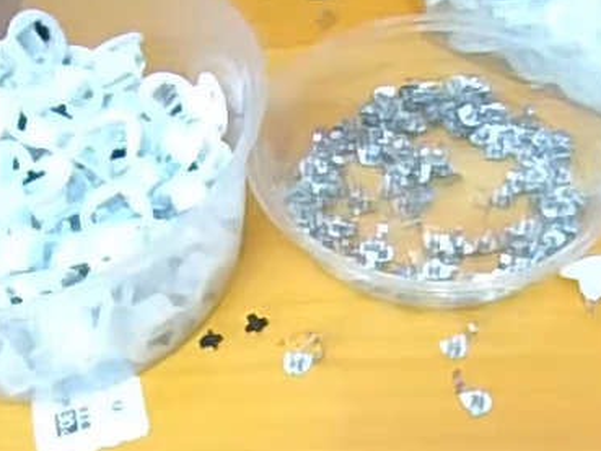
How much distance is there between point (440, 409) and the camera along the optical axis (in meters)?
0.403

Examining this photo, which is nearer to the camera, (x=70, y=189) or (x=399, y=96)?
(x=70, y=189)

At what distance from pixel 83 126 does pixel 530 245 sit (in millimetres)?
226

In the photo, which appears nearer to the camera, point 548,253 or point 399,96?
point 548,253

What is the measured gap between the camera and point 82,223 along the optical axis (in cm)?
43.5

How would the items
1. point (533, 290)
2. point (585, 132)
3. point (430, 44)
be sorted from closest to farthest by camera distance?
point (533, 290) → point (585, 132) → point (430, 44)

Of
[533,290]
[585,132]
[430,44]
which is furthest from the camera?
[430,44]

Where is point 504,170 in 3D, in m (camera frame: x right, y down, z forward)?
(0.108, -0.029, 0.486)

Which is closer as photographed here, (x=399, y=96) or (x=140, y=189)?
(x=140, y=189)

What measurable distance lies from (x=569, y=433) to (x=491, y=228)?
0.114m

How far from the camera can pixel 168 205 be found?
446 millimetres

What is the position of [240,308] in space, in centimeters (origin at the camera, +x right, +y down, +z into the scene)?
(-2.9, 4.0, 44.7)

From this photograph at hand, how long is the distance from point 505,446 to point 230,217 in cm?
16.9

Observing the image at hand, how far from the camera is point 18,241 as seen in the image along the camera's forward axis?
1.396 ft

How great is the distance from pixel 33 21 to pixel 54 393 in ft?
0.652

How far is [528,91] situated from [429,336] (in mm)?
175

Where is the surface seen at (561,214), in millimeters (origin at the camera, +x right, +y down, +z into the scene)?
(131, -6, 461)

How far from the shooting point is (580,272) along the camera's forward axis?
42.5 centimetres

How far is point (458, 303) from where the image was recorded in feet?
1.431

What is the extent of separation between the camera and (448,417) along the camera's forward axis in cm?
40.0

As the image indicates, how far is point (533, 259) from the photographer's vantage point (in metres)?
0.445

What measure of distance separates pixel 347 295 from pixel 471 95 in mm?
148

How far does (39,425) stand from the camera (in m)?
0.415
